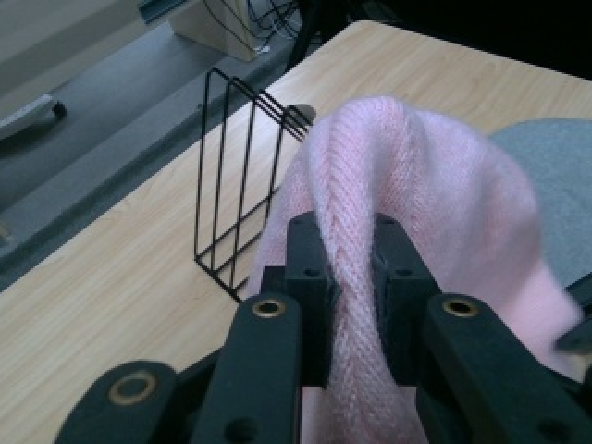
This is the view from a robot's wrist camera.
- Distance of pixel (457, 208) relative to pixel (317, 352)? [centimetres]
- About 8cm
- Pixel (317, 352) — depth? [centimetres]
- About 8cm
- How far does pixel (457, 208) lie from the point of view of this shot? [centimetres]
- About 13cm
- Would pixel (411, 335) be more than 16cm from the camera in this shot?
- Nope
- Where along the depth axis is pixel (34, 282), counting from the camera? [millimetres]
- About 448mm
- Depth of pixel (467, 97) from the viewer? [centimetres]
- About 52cm
